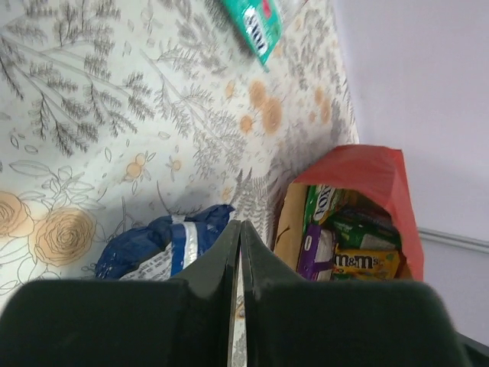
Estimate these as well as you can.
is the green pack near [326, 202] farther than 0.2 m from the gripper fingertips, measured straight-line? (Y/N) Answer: Y.
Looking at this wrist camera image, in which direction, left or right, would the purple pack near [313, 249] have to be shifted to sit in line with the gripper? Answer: left
